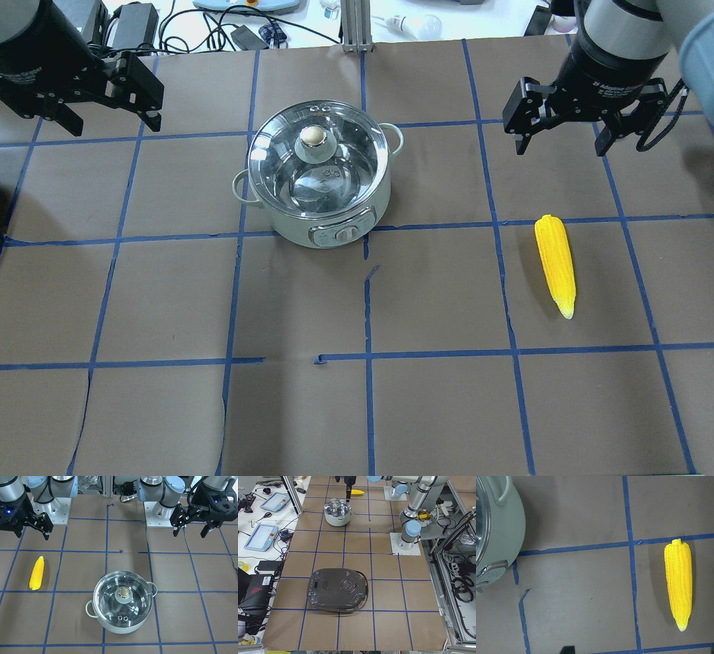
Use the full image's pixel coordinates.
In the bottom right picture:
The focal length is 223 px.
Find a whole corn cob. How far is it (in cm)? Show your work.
Position in the image: (678, 584)
Opposite edges: (676, 539), (684, 630)
Span in the image = √((684 - 676)² + (630 - 539)²) = 91 px
True span ≈ 18.7 cm
Depth = focal length × true span / span in the image = 223 × 18.7 / 91 = 45.8 cm
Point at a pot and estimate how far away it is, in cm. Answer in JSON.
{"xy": [511, 526], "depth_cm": 36.8}
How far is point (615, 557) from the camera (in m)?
0.463
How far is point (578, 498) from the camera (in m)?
0.444
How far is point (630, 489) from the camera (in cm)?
44.3
